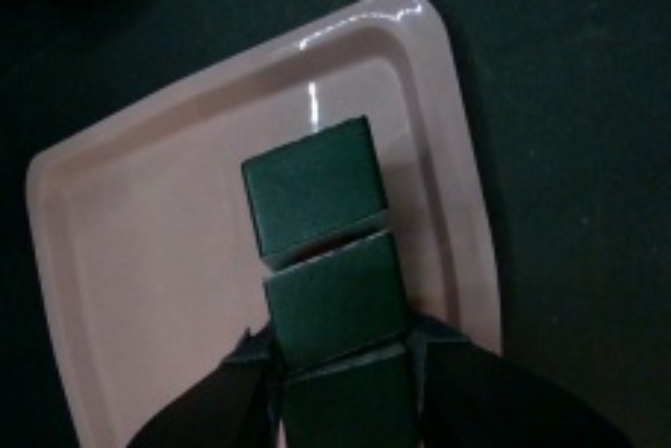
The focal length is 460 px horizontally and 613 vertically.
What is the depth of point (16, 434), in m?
0.265
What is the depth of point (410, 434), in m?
0.121
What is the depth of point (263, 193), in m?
0.121
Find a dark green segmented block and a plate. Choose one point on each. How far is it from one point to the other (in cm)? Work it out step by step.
Dark green segmented block: at (319, 190), depth ≈ 12.0 cm
Plate: at (151, 272), depth ≈ 19.9 cm
Gap across the image ≈ 7.4 cm
Depth gap = 19.9 - 12.0 = 7.9 cm
Total distance = sqrt(gap across the image^2 + depth gap^2) = sqrt(7.4^2 + 7.9^2) = 10.8 cm
